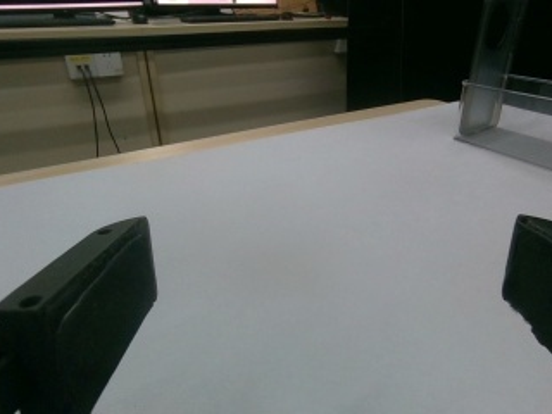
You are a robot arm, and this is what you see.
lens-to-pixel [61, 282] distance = 6.5 cm
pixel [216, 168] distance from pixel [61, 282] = 35.0 cm
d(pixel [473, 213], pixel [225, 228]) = 21.3 cm
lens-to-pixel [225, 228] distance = 30.5 cm
